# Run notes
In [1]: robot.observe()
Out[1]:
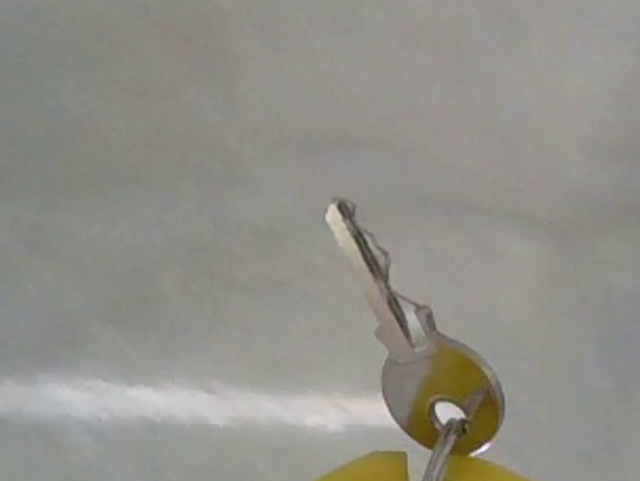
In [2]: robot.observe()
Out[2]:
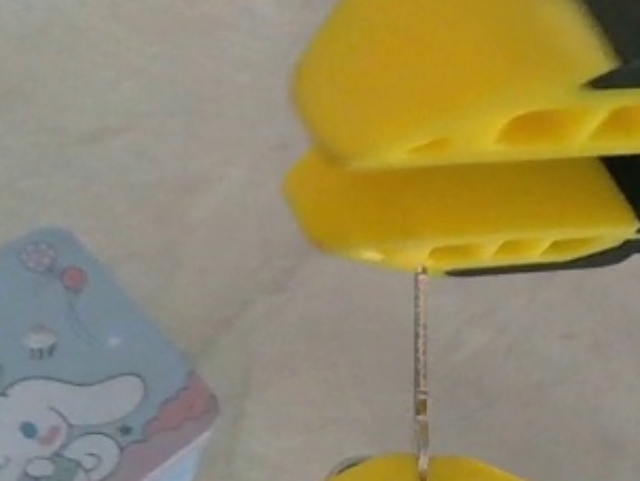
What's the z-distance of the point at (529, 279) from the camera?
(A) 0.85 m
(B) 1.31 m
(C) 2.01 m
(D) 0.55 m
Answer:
D
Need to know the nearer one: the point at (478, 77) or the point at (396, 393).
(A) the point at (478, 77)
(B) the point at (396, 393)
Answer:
A
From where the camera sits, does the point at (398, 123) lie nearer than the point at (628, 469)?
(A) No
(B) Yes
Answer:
B
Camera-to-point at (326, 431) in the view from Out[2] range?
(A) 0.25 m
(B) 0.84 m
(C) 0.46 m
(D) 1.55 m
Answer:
C
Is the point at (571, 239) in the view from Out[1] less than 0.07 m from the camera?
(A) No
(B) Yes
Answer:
A
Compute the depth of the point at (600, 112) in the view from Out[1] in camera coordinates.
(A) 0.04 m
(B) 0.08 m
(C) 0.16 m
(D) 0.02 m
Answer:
C
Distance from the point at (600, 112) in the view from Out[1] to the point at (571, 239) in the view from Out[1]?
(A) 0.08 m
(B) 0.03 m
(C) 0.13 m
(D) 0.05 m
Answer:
B
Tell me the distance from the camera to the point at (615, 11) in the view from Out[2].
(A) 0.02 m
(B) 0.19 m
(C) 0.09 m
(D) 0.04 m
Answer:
C
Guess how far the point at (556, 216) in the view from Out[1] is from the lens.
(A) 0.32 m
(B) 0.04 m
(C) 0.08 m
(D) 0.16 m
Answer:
D
